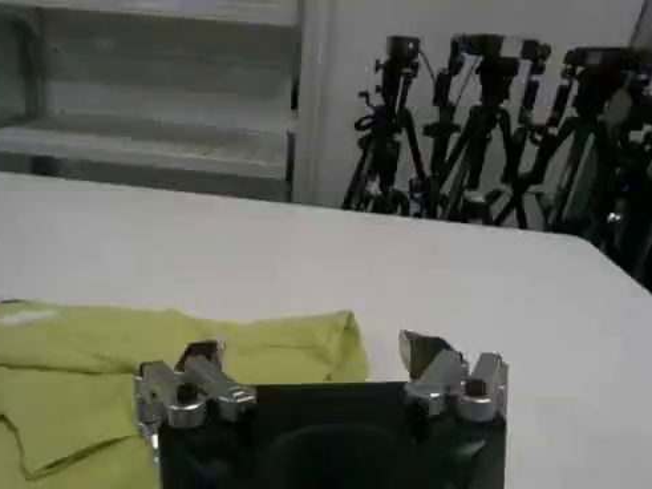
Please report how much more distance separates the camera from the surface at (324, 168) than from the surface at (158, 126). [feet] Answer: 0.8 feet
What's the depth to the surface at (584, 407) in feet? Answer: 1.1 feet
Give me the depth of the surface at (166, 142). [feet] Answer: 4.1 feet
